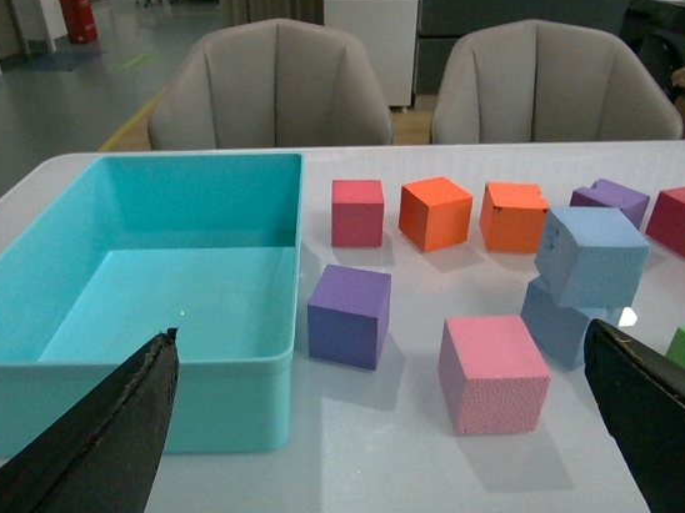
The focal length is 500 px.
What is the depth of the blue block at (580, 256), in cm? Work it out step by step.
Actual size ≈ 8.2 cm
Edges: (536, 255), (645, 258)
Size in pixels = √((645 - 536)² + (258 - 255)²) = 109 px
Distance = focal length · actual size / size in pixels = 500 · 8.2 / 109 = 37.6 cm
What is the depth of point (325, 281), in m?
0.422
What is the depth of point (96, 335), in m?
0.463
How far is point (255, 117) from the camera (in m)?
1.026
